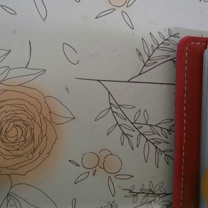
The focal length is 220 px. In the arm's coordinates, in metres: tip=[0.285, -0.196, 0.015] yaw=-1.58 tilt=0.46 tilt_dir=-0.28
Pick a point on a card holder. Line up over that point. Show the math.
Card holder: pixel (187, 130)
Spot straight below the gripper: (94, 171)
Error right in the image ~ 0.041 m
Error up in the image ~ 0.019 m
Image right, in the arm's axes = (cos(yaw), sin(yaw)) = (cos(-1.58), sin(-1.58)) = (-0.009, -1.000)
Image up, in the arm's axes = (-sin(yaw), cos(yaw)) = (1.000, -0.009)
Move = error right * image right + error up * image up = 0.041 * (-0.009, -1.000) + 0.019 * (1.000, -0.009) = (0.019, -0.041) m
Goal = tip + move = (0.285, -0.196) + (0.019, -0.041) = (0.304, -0.237) m
Length of the move = sqrt(0.019**2 + (-0.041)**2) = 0.045 m
Lined up already (within 0.02 m)? 0.045 >= 0.02, so no
